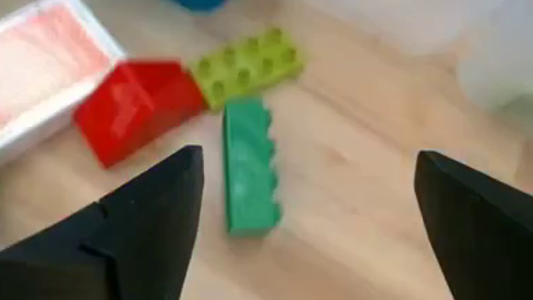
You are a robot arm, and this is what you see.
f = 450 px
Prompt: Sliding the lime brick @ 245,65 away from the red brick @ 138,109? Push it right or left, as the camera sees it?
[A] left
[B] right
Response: [B]

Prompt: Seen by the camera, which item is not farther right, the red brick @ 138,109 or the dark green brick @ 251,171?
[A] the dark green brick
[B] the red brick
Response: [B]

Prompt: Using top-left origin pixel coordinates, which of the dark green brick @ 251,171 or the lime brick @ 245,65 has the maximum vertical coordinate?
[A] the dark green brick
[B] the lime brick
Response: [A]

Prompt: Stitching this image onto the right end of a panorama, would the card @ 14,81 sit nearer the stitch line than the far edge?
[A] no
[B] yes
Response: [B]

